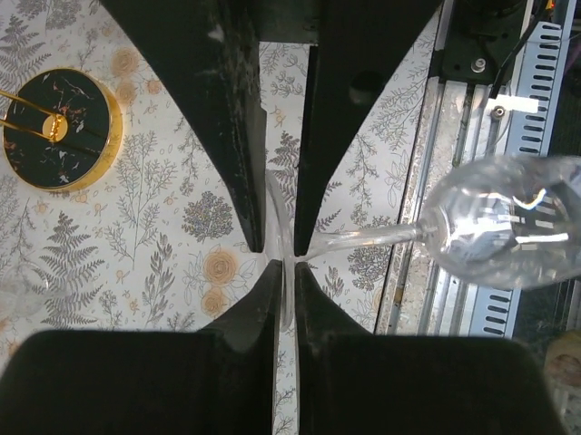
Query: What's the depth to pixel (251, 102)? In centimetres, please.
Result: roughly 9.7 centimetres
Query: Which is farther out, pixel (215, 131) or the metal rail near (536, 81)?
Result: the metal rail near (536, 81)
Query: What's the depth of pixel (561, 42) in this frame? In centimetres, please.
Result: roughly 36.0 centimetres
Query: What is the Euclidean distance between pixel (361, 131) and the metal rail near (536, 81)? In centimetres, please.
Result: roughly 18.5 centimetres
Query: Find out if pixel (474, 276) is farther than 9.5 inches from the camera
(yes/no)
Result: no
